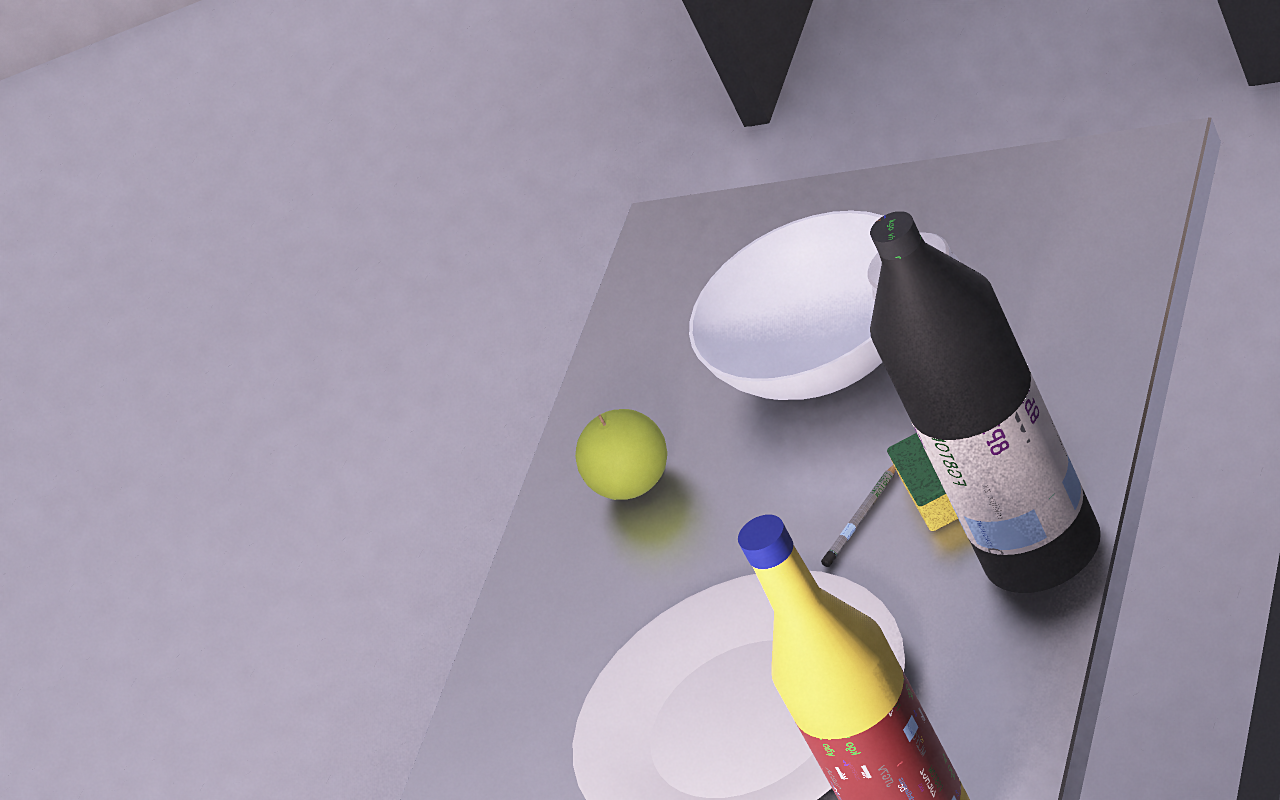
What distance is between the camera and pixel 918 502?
2393 millimetres

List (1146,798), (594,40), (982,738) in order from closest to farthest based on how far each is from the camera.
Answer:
1. (982,738)
2. (1146,798)
3. (594,40)

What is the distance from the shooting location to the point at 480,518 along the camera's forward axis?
364.1cm

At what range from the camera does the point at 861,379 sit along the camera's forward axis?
2572mm

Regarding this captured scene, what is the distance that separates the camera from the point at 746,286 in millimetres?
2651

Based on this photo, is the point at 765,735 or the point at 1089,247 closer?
the point at 765,735

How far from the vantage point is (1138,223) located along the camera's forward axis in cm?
257.5

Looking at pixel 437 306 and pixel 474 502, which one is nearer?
pixel 474 502

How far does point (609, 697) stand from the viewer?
7.868 feet

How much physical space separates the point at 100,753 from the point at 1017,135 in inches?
48.66

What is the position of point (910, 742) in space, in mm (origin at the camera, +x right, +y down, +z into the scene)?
(172, 218, 2101)

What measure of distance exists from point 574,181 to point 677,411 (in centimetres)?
144.3

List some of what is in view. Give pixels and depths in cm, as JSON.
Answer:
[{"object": "bottle", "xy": [978, 413], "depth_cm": 221.8}, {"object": "pencil", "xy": [858, 517], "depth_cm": 244.7}]

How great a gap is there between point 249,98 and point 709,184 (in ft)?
2.831

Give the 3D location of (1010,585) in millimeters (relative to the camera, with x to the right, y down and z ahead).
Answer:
(261, 131, 2330)

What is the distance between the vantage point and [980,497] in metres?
2.270

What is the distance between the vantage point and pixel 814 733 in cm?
208.8

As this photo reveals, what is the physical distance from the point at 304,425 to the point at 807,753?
1.702m
